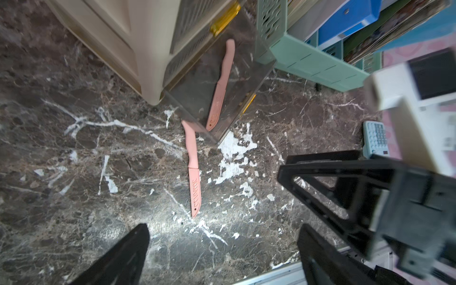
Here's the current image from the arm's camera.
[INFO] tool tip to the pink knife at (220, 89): 25.1 cm
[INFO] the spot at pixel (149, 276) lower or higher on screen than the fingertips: lower
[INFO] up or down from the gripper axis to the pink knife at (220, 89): up
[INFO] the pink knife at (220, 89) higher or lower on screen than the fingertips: higher
